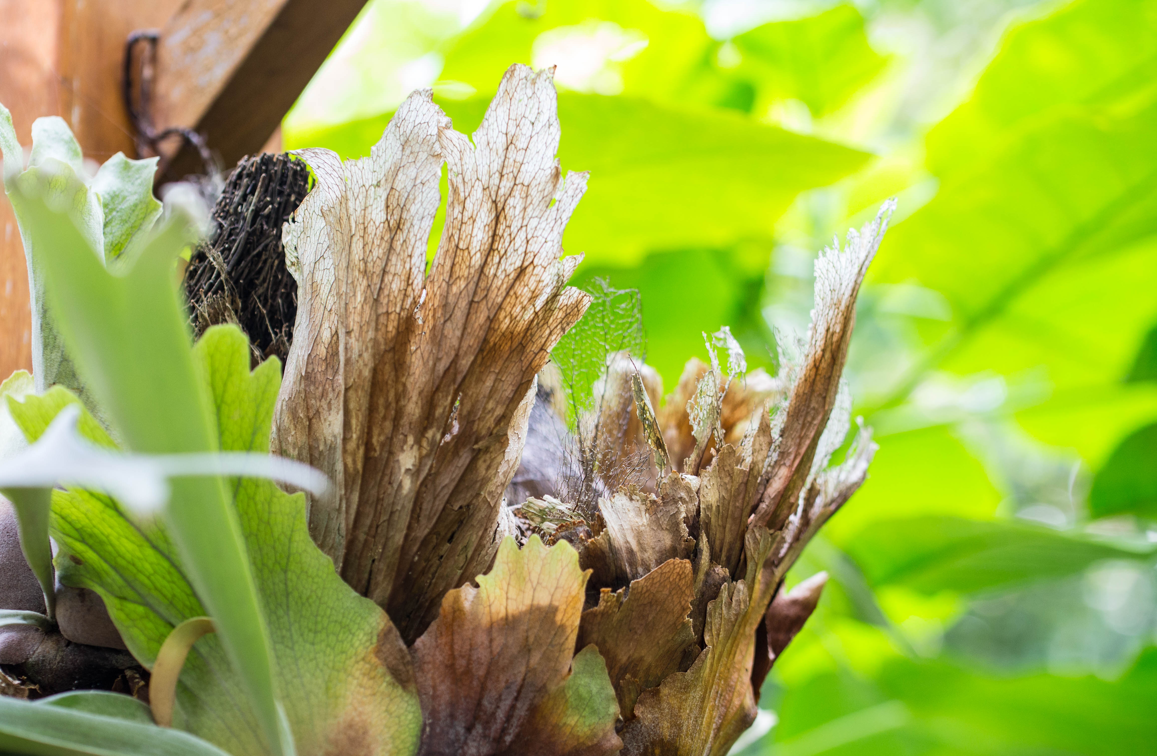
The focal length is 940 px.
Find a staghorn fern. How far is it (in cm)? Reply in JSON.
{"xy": [470, 432], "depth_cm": 47.3}
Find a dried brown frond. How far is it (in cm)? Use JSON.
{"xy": [428, 339], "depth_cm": 46.7}
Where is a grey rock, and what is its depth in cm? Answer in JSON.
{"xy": [86, 618], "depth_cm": 46.9}
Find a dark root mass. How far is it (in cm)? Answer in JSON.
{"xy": [250, 255], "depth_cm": 55.5}
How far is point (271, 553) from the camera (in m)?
0.438
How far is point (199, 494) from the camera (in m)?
0.334
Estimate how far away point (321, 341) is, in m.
0.479
